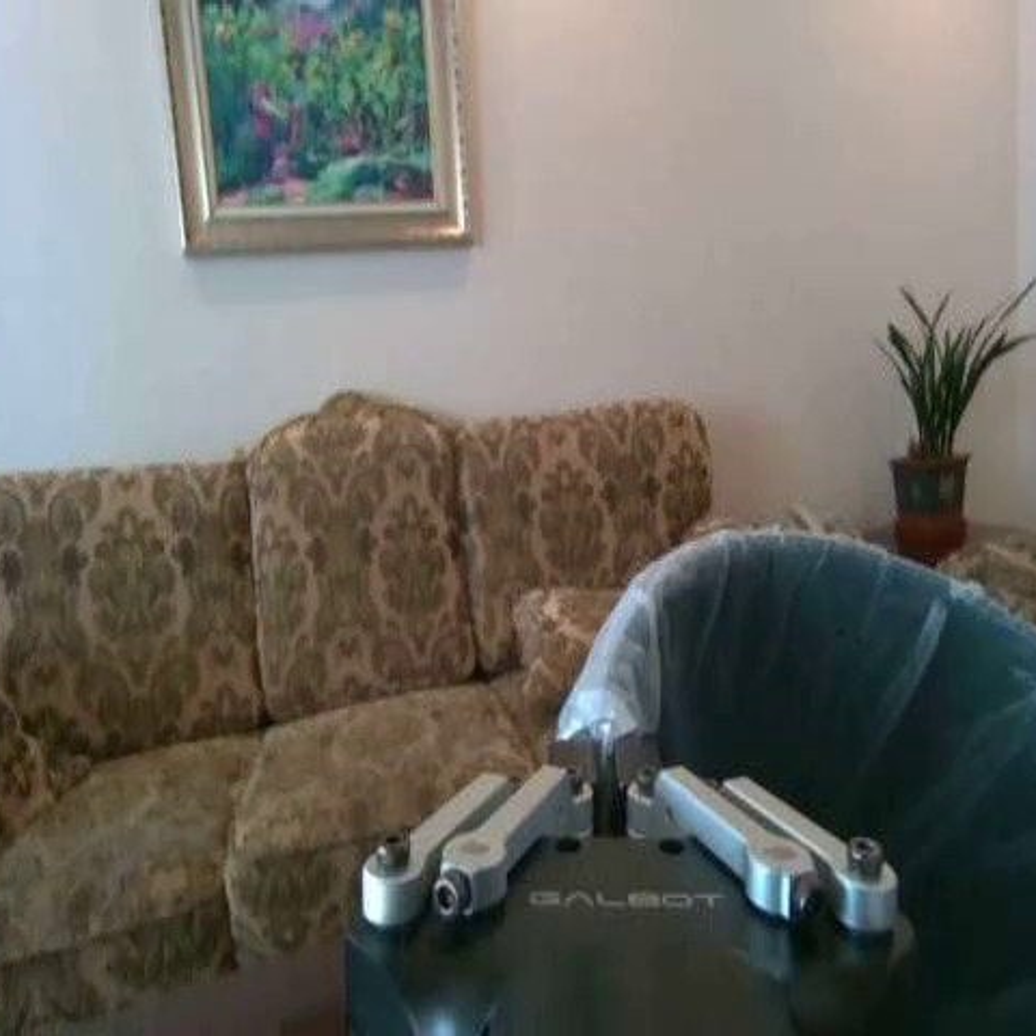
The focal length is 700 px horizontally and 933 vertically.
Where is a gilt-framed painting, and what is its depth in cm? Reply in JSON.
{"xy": [316, 108], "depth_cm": 199.2}
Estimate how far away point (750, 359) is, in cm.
249.9
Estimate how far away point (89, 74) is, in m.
1.83
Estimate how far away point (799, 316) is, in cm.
255.6
